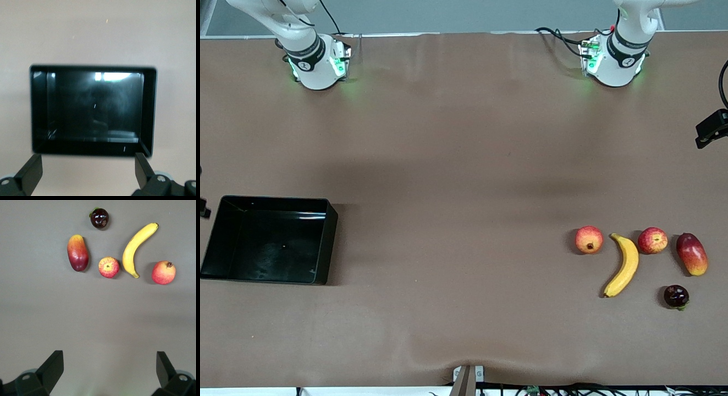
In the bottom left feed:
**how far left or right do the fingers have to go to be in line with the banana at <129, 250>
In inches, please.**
right: 1.7in

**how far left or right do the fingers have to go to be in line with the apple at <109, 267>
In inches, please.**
left: 1.0in

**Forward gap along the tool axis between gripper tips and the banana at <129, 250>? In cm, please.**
37.8cm

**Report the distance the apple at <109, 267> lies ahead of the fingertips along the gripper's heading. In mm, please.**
362mm

